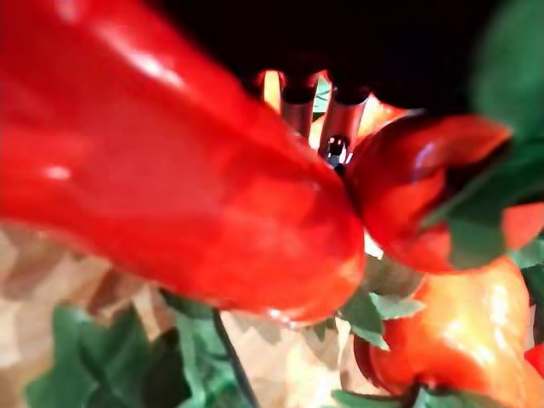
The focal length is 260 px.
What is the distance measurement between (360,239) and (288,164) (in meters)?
0.028

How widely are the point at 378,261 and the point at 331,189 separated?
0.044 m

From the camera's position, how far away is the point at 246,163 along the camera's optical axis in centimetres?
6.3

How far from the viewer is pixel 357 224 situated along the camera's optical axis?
73 mm

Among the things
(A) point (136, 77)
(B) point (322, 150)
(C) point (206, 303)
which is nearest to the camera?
(A) point (136, 77)

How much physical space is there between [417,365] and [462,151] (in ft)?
0.331

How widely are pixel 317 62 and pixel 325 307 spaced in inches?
2.47

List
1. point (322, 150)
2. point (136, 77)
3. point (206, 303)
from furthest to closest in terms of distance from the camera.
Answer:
point (322, 150) > point (206, 303) > point (136, 77)

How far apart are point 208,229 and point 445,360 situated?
114 millimetres

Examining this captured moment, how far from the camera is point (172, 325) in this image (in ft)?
0.295

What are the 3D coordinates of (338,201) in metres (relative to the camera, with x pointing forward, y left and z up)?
(0.070, -0.016, 0.003)

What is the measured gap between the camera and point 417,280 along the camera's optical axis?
0.103m

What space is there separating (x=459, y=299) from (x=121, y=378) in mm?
135

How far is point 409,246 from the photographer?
0.228 ft

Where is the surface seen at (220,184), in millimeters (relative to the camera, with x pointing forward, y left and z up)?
(58, 13, 6)

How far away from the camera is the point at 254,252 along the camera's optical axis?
64 millimetres

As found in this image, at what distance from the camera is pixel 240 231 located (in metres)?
0.062

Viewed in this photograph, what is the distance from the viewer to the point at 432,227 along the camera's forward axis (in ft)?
0.210

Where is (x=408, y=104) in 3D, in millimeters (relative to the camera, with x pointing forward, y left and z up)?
(62, -31, 26)

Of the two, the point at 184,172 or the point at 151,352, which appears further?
the point at 151,352

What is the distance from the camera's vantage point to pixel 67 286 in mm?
94
